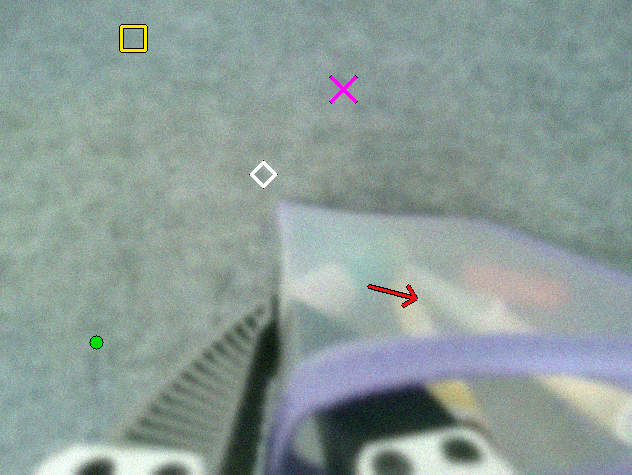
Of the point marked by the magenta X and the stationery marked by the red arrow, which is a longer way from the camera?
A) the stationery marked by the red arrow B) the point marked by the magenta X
B
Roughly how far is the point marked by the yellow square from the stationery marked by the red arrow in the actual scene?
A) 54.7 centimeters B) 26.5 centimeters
B
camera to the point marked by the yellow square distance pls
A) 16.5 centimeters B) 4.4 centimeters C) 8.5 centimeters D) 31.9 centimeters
D
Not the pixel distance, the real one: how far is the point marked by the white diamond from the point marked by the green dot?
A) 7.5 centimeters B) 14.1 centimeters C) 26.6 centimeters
B
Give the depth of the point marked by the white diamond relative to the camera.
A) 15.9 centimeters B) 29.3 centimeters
B
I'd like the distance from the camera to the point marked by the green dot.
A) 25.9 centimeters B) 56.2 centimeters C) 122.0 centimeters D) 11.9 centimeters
A
